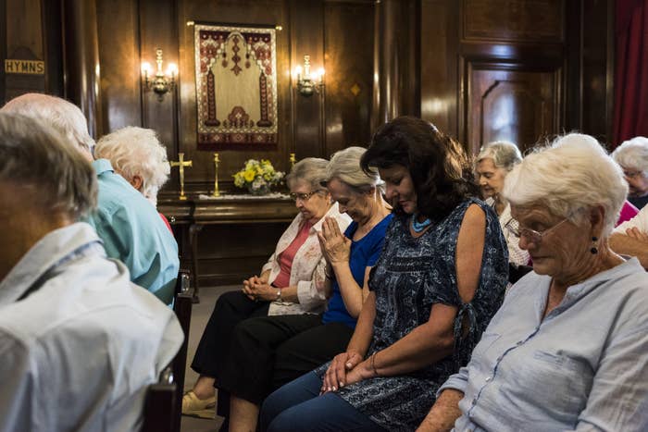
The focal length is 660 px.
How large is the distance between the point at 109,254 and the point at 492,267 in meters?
1.10

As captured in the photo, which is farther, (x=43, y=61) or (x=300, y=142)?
(x=300, y=142)

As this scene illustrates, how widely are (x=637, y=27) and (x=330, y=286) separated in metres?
4.47

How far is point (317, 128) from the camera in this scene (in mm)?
6664

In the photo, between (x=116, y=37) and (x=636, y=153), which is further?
(x=116, y=37)

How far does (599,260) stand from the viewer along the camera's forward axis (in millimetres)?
1444

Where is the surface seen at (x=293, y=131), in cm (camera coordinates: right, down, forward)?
(-30, -84, 659)

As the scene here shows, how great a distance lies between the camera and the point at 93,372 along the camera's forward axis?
34.2 inches

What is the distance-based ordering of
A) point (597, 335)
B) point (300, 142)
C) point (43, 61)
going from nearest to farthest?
point (597, 335)
point (43, 61)
point (300, 142)

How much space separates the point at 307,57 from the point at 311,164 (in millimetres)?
3594

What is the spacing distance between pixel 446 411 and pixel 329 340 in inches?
31.4

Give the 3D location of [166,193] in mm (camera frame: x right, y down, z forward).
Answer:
(-1499, -211, 6312)

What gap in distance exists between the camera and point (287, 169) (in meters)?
6.60

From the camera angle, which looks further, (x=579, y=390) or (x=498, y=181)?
(x=498, y=181)

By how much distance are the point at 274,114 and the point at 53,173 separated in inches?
221

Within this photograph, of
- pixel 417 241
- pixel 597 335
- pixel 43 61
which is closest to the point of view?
pixel 597 335

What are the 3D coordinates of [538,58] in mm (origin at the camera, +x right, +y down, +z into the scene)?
(2088, -1533, 6477)

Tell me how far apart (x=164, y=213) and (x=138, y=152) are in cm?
299

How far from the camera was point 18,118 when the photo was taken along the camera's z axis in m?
1.00

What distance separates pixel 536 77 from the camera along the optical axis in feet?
21.4

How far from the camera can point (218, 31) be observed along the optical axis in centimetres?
634

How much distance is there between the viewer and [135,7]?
615 cm

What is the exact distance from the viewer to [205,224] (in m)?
5.63
